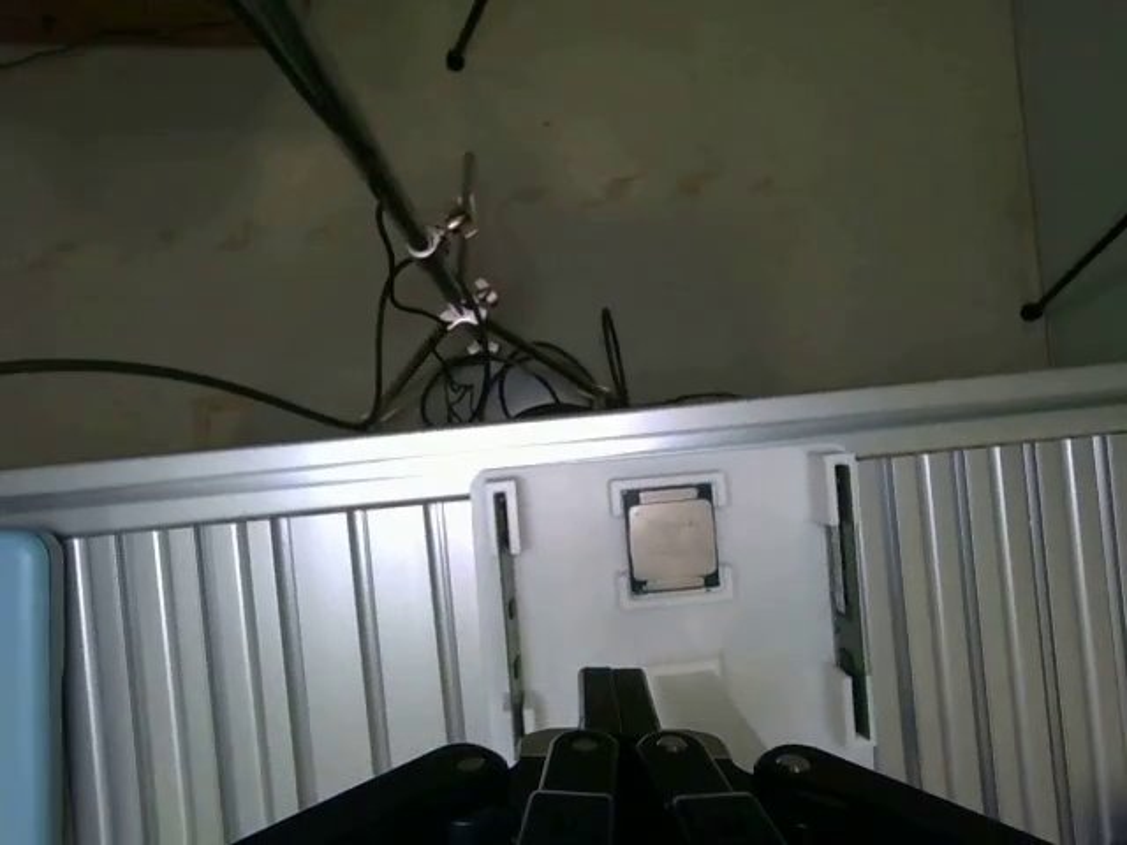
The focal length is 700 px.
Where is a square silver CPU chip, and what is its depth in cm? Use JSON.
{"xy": [671, 520], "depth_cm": 34.2}
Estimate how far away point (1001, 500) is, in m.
0.372
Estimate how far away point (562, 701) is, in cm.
35.2
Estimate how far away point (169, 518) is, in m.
0.352
